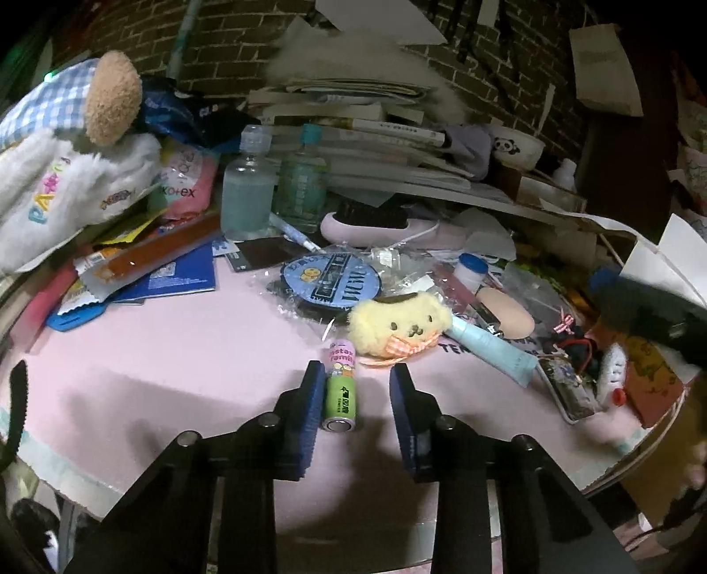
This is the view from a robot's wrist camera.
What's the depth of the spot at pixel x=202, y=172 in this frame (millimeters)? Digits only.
220
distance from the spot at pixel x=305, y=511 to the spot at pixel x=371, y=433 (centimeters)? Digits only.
4.8
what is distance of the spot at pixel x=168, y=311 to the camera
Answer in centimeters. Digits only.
14.2
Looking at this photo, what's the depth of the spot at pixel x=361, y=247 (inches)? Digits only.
10.6
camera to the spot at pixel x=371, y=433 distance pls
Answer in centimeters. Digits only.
11.5
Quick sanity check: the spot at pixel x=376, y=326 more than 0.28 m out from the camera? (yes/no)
No.
